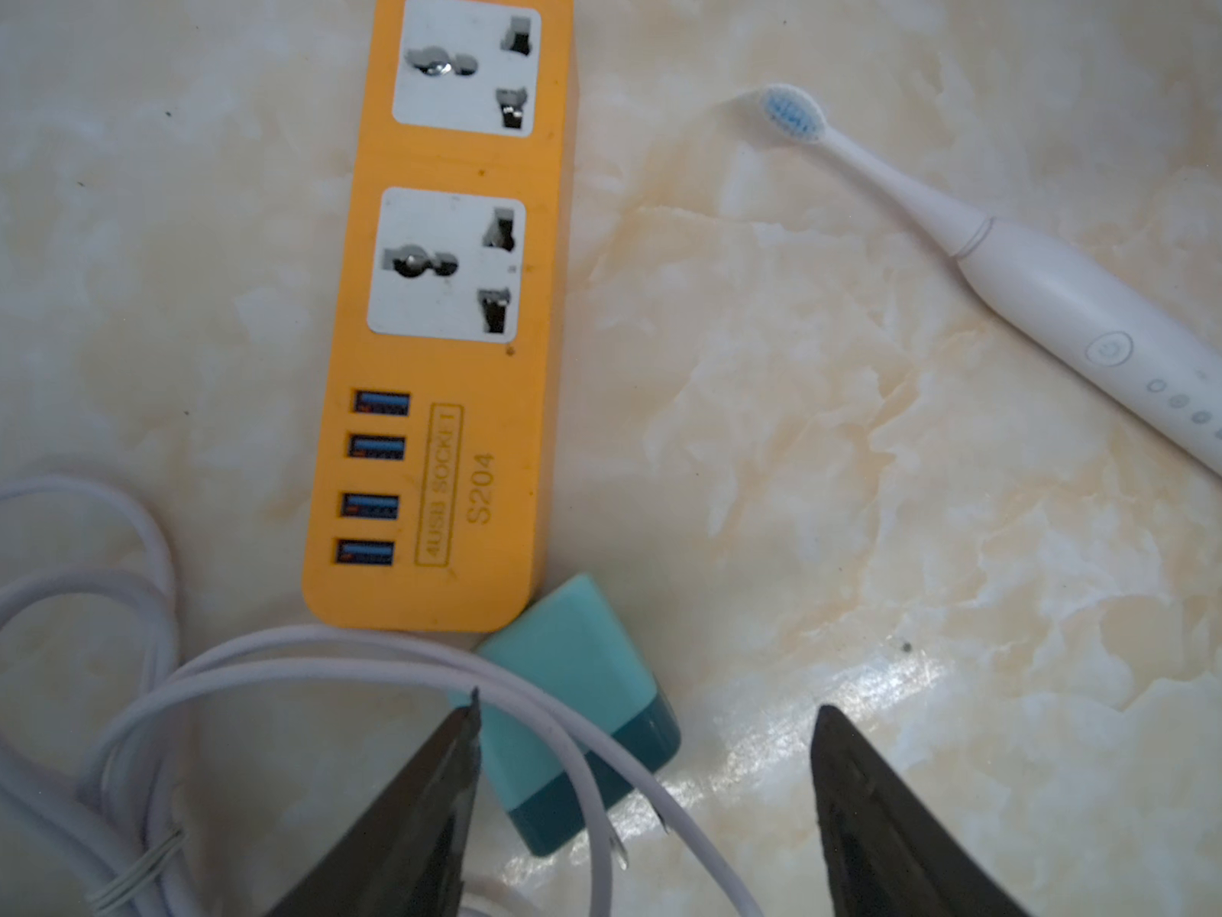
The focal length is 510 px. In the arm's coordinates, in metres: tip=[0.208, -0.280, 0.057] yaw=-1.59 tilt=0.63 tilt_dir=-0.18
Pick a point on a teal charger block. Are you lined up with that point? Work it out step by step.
Teal charger block: pixel (577, 698)
Where the gripper would land if lowered straight down: (637, 696)
Error right in the picture ≈ -0.014 m
Error up in the picture ≈ 0.001 m
Picture right, in the arm's axes = (cos(yaw), sin(yaw)) = (cos(-1.59), sin(-1.59)) = (-0.019, -1.000)
Picture up, in the arm's axes = (-sin(yaw), cos(yaw)) = (1.000, -0.019)
Move = error right × picture right + error up × picture up = -0.014 × (-0.019, -1.000) + 0.001 × (1.000, -0.019) = (0.001, 0.014) m
Goal = tip + move = (0.208, -0.280) + (0.001, 0.014) = (0.209, -0.266) m
Length of the move = √(0.001² + 0.014²) = 0.014 m
Lined up (within 0.02 m)? 0.014 < 0.02, so yes
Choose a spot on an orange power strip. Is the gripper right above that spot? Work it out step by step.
Orange power strip: pixel (436, 332)
Where the gripper would land if lowered straight down: (637, 696)
Error right in the picture ≈ -0.048 m
Error up in the picture ≈ 0.078 m
Picture right, in the arm's axes = (cos(yaw), sin(yaw)) = (cos(-1.59), sin(-1.59)) = (-0.019, -1.000)
Picture up, in the arm's axes = (-sin(yaw), cos(yaw)) = (1.000, -0.019)
Move = error right × picture right + error up × picture up = -0.048 × (-0.019, -1.000) + 0.078 × (1.000, -0.019) = (0.079, 0.047) m
Goal = tip + move = (0.208, -0.280) + (0.079, 0.047) = (0.287, -0.233) m
Length of the move = √(0.079² + 0.047²) = 0.092 m
Lined up (within 0.02 m)? 0.092 ≥ 0.02, so no
